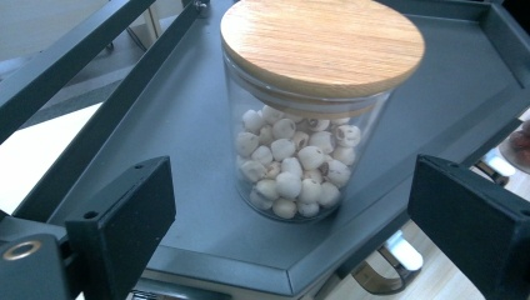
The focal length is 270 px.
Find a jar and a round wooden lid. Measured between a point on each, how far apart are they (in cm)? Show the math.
Jar: at (320, 55), depth ~ 8.4 cm
Round wooden lid: at (335, 49), depth ~ 8.7 cm
Offset in the image plane ~ 0.6 cm
Depth offset = 8.7 - 8.4 = 0.3 cm
Total distance = sqrt(offset in the image plane**2 + depth offset**2) = sqrt(0.6**2 + 0.3**2) = 0.7 cm
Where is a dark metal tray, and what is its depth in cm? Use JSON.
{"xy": [455, 108], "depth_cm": 20.4}
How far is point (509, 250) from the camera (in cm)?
6.1
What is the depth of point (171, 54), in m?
0.25
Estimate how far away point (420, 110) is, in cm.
20.2
